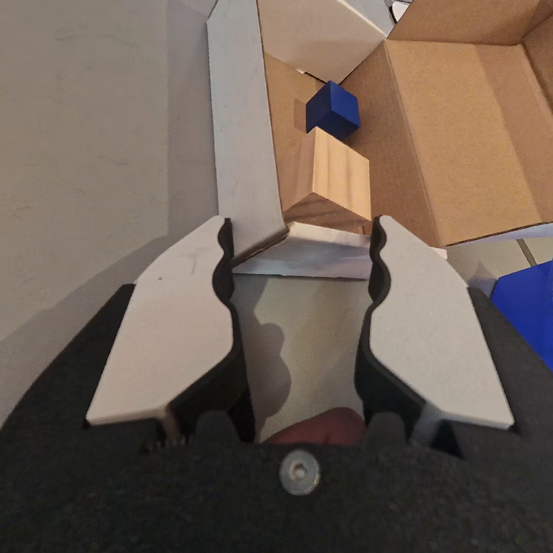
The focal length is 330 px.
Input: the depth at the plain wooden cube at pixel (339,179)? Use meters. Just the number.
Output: 0.153
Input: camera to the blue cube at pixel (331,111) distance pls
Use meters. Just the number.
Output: 0.188
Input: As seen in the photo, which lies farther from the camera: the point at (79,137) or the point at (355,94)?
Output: point at (355,94)
